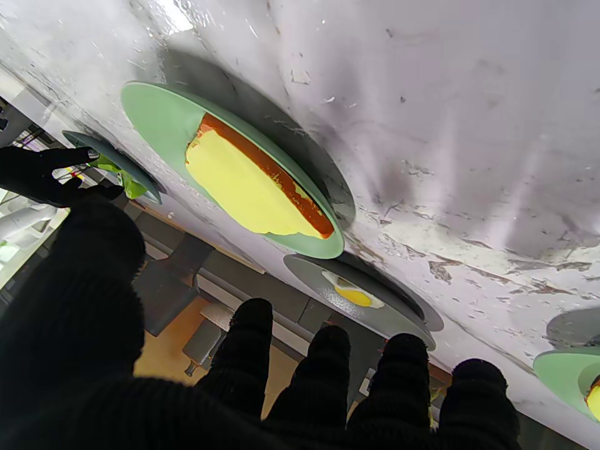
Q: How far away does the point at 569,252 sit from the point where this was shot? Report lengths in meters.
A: 0.13 m
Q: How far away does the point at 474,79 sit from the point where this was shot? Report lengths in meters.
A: 0.10 m
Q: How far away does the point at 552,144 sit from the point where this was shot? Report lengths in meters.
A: 0.10 m
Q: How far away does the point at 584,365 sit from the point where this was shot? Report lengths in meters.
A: 0.18 m
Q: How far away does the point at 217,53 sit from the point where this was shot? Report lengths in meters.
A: 0.16 m
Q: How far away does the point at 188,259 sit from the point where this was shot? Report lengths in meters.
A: 0.91 m
